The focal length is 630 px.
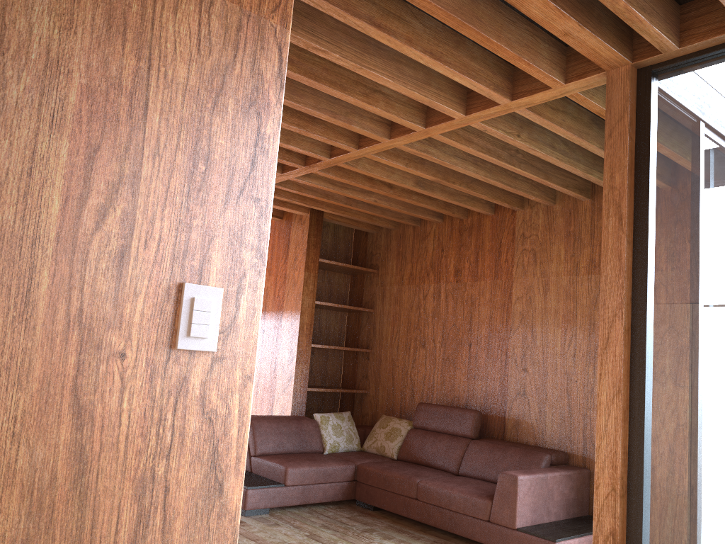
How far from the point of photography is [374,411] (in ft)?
18.9

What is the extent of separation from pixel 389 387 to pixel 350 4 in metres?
3.91

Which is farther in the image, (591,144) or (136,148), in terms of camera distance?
(591,144)

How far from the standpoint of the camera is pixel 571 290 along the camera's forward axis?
441cm

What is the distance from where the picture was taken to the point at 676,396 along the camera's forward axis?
224cm

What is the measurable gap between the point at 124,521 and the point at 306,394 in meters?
4.34

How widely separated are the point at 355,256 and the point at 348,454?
83.1 inches

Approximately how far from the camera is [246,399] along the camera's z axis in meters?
1.27

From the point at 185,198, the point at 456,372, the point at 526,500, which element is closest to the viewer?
the point at 185,198

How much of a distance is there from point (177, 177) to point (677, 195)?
1904 mm

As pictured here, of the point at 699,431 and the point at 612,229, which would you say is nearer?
the point at 699,431

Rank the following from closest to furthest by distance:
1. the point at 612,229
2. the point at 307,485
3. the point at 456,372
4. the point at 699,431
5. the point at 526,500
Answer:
the point at 699,431
the point at 612,229
the point at 526,500
the point at 307,485
the point at 456,372

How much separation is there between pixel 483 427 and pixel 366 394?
1403mm

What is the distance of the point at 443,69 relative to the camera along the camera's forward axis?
2.65 meters

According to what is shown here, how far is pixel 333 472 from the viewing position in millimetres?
4487

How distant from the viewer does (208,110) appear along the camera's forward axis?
1.24m

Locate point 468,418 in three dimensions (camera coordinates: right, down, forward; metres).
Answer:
(0.71, 1.05, 4.63)

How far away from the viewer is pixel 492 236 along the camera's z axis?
5013mm

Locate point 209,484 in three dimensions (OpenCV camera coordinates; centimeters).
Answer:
(-31, 40, 121)

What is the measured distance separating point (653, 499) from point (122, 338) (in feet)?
6.45

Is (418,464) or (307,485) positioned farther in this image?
(418,464)

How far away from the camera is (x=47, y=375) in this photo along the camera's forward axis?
3.38 ft

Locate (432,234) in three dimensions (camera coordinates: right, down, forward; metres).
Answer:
(0.53, -0.37, 5.52)
